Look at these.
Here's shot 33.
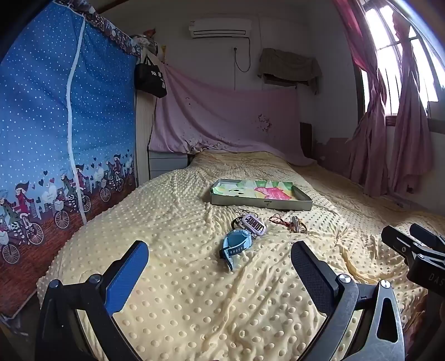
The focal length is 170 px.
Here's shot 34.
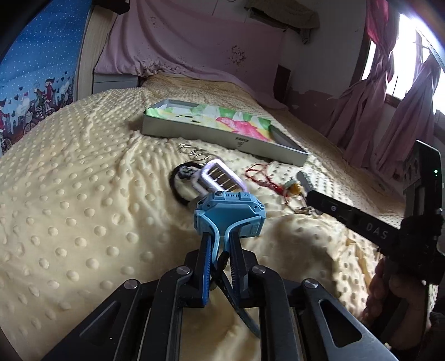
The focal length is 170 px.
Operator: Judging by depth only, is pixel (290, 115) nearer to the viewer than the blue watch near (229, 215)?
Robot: no
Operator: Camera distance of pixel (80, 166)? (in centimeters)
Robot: 15.5
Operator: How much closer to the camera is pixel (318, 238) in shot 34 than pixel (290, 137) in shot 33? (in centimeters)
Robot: 169.2
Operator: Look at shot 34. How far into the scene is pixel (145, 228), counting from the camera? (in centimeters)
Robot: 14.0
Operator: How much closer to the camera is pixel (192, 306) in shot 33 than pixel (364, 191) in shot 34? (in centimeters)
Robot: 35.2
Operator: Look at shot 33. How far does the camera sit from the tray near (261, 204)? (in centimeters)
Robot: 53.1
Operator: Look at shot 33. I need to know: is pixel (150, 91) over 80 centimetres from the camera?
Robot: yes
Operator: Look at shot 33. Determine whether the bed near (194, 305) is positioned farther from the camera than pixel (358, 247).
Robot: no
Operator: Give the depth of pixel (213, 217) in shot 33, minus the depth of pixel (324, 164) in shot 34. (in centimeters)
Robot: -19.7
